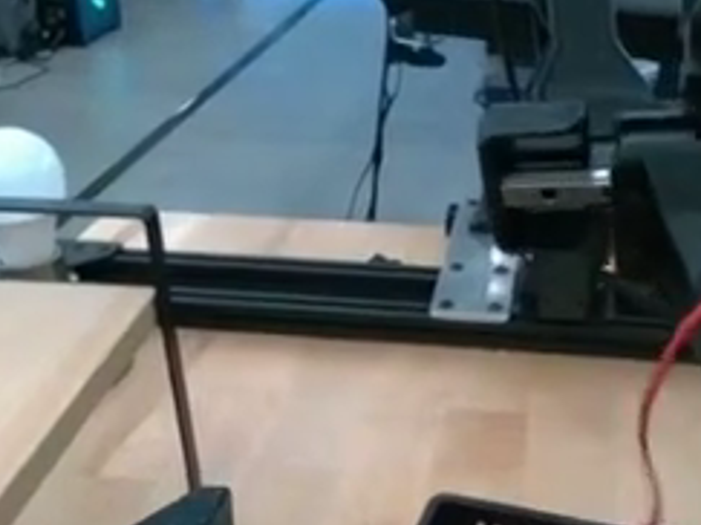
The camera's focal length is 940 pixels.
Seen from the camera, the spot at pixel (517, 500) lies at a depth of 46 cm.
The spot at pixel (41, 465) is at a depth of 28 cm.
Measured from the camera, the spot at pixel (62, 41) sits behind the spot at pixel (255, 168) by 158 cm.
